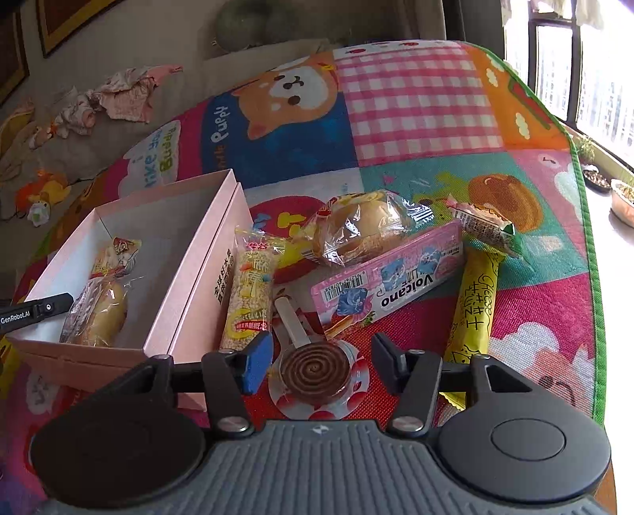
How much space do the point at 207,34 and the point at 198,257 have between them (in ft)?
3.93

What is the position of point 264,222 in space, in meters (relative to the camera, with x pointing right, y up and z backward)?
(-0.059, 0.047, -0.304)

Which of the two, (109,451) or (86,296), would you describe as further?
(86,296)

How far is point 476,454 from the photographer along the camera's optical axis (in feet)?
0.14

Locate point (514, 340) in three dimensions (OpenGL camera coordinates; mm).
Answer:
(129, -49, -163)

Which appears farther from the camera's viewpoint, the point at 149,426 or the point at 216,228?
the point at 216,228

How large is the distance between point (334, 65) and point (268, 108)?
11.4 cm

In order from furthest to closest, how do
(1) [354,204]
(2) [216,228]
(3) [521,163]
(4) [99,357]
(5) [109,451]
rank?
(3) [521,163], (2) [216,228], (1) [354,204], (4) [99,357], (5) [109,451]

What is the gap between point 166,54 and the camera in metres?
0.88

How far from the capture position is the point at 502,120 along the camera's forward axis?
0.30m

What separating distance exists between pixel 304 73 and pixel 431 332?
36.5 centimetres

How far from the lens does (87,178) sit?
3.346 ft

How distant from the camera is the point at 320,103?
331 mm

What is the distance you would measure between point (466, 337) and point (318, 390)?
3.52 inches

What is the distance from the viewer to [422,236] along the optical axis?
184 millimetres

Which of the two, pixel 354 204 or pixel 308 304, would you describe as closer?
pixel 354 204

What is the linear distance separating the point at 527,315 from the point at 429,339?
3.14 inches

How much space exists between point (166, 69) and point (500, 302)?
1225 millimetres

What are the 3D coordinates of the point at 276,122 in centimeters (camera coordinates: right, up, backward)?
(-5.6, 18.2, -33.9)

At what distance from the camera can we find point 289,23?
78.0cm

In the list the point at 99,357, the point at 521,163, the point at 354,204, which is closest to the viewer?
the point at 99,357

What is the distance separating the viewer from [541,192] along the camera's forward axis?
0.826 feet

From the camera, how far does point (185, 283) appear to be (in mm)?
162
